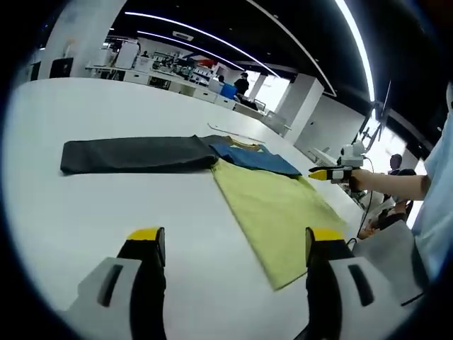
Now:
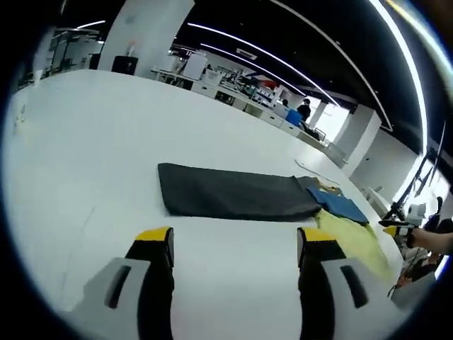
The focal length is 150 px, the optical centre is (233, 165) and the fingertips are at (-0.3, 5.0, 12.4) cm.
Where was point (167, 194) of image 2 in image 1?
[64, 161]
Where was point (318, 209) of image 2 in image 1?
[213, 159]
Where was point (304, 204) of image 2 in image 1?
[196, 157]
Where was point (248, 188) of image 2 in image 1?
[142, 149]
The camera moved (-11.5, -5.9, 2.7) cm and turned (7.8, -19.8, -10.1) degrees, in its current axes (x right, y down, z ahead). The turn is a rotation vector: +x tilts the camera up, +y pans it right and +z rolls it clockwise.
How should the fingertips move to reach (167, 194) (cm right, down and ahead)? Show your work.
Same point in image 1: (64, 161)
Lens distortion: too large to triangulate
Depth ≈ 16.8 cm
Right of the camera ≈ -8.1 cm
Down from the camera ≈ 3.5 cm
From the fingertips = (right, down, depth) - fingertips = (-8.1, 3.5, 16.8) - (-0.3, 5.0, 12.4) = (-7.8, -1.5, 4.4) cm
Between the fingers? no
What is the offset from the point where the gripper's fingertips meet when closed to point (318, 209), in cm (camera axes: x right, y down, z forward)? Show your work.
Same point in image 1: (213, 159)
Lens distortion: too large to triangulate
Depth ≈ 26.6 cm
Right of the camera ≈ 17.8 cm
Down from the camera ≈ 9.1 cm
From the fingertips = (right, down, depth) - fingertips = (17.8, 9.1, 26.6) - (-0.3, 5.0, 12.4) = (18.1, 4.1, 14.2) cm
Between the fingers? no
